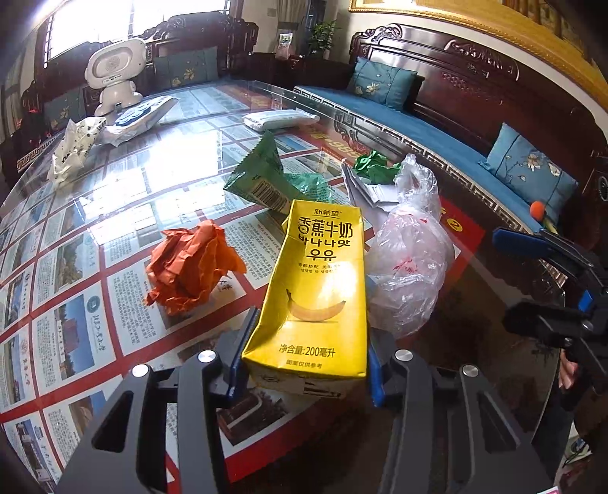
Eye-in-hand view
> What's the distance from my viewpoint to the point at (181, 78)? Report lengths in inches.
roughly 47.8 in
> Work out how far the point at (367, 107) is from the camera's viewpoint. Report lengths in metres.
roughly 1.065 m
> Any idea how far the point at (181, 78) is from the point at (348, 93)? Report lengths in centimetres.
roughly 127.3 cm
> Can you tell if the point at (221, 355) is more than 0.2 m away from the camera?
no
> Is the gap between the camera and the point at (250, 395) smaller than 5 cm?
no
